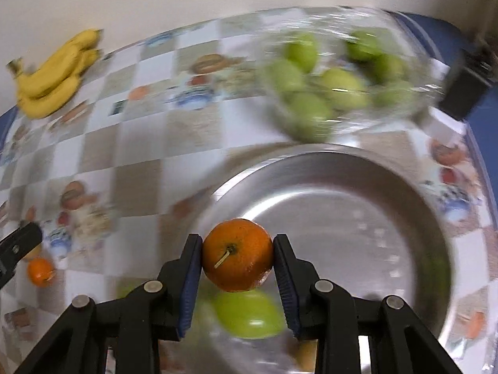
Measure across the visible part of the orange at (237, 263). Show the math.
Physical span: about 3.6 cm
Opposite edges: (237, 218), (237, 291)
Apparent span = 291 - 218 = 73 px
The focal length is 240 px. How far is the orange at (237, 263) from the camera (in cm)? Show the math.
Depth = focal length * physical span / apparent span = 240 * 3.6 / 73 = 11.8 cm
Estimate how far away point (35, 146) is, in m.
0.323
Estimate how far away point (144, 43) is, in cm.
35.6
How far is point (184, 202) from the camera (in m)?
0.228
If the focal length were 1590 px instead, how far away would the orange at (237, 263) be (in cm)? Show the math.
Depth = focal length * physical span / apparent span = 1590 * 3.6 / 73 = 78.4 cm
